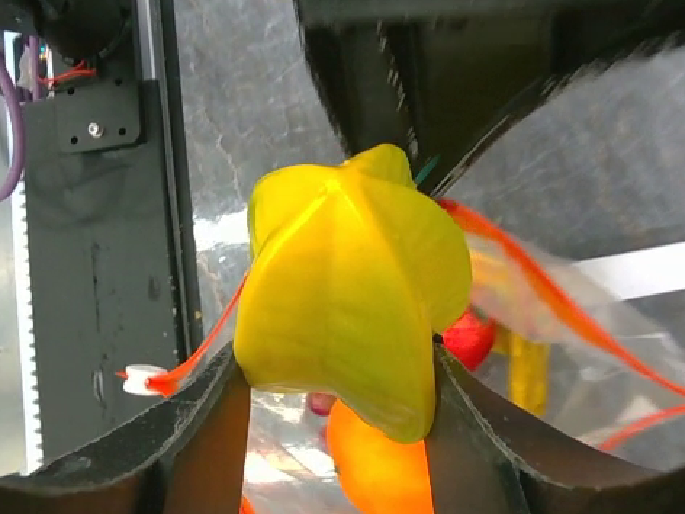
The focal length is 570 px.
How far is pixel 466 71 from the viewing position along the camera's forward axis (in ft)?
0.473

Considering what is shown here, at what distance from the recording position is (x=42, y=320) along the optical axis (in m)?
0.432

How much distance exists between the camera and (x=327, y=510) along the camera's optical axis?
0.374m

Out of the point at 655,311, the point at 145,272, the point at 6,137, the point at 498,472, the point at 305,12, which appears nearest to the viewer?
the point at 498,472

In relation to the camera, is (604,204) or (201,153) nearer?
(604,204)

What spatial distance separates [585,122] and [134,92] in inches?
13.03

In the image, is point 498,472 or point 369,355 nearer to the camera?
point 498,472

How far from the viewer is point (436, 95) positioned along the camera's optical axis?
15.2 cm

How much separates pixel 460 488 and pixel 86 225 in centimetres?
40.7

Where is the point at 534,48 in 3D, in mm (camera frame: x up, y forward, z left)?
(48, 133, -45)

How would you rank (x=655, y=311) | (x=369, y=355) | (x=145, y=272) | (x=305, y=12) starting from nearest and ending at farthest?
(x=369, y=355) → (x=305, y=12) → (x=655, y=311) → (x=145, y=272)

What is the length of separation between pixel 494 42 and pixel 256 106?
0.316 metres

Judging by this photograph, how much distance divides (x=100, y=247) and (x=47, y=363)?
0.319 feet

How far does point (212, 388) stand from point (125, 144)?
1.213ft

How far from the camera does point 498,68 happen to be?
140mm

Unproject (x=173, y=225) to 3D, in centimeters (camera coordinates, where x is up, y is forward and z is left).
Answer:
(2.3, 43.1, 12.8)

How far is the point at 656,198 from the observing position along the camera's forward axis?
37.9cm

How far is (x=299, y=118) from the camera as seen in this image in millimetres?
424

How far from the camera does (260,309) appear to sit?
0.373 feet

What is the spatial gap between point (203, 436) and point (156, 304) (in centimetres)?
35.0

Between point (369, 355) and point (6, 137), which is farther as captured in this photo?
point (6, 137)

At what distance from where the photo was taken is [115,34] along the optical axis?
435 millimetres

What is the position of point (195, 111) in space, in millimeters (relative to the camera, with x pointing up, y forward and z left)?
(111, 437, 112)
